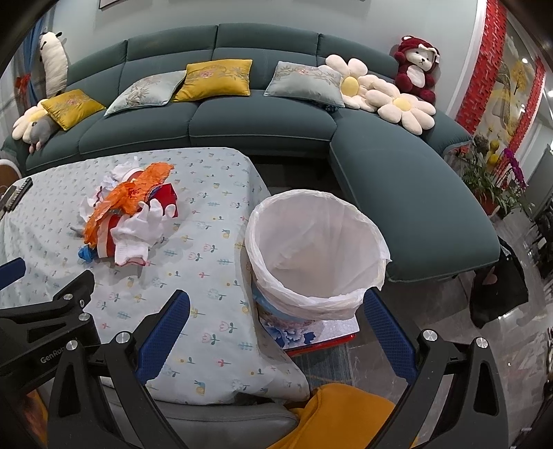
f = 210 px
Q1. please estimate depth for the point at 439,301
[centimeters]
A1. 82

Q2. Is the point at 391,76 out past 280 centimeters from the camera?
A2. No

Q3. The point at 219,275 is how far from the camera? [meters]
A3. 0.32

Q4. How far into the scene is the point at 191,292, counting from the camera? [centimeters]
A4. 29

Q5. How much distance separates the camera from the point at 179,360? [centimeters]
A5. 23

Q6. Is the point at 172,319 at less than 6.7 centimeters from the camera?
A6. No

